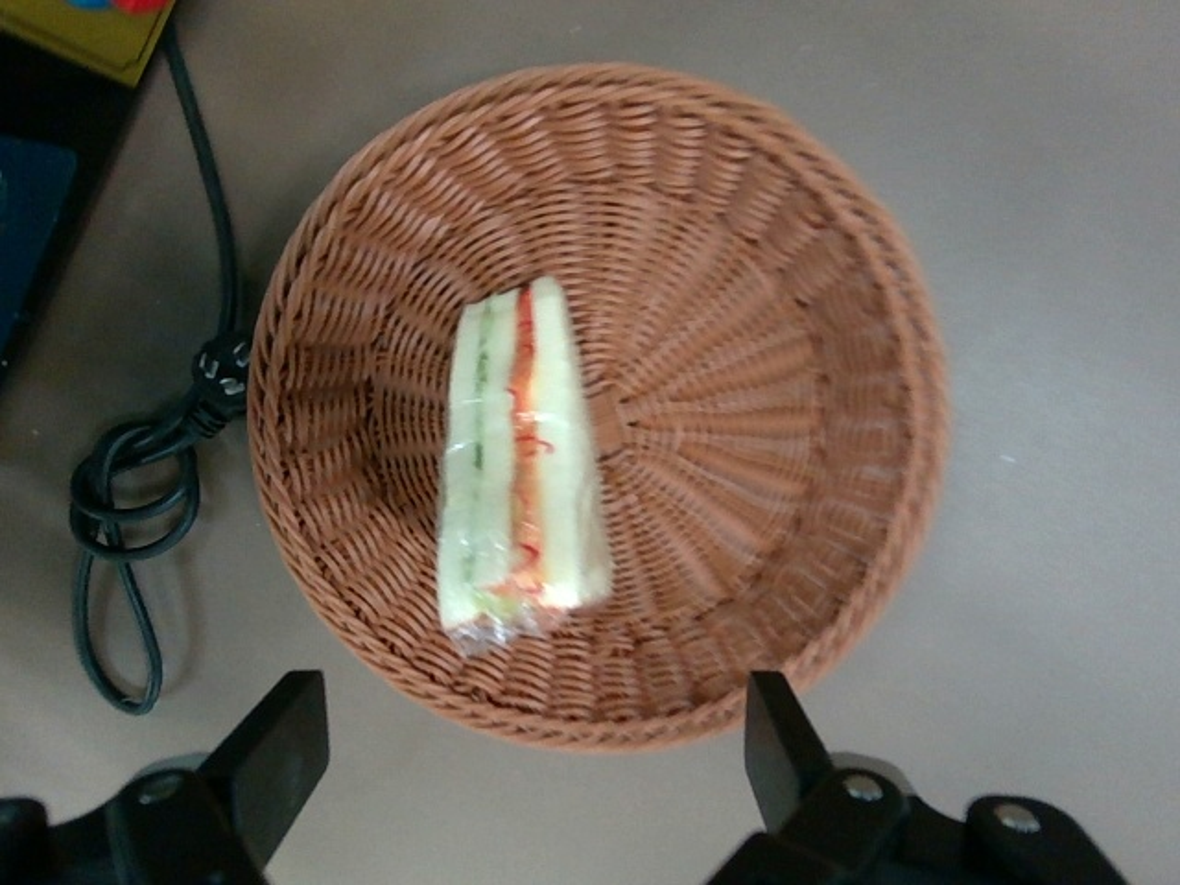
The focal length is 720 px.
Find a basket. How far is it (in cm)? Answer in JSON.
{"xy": [773, 277], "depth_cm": 32.2}
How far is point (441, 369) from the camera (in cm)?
33.8
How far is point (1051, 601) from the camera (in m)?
0.36
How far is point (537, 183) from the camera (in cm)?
31.7
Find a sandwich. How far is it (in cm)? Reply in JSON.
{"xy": [524, 460], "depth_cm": 26.6}
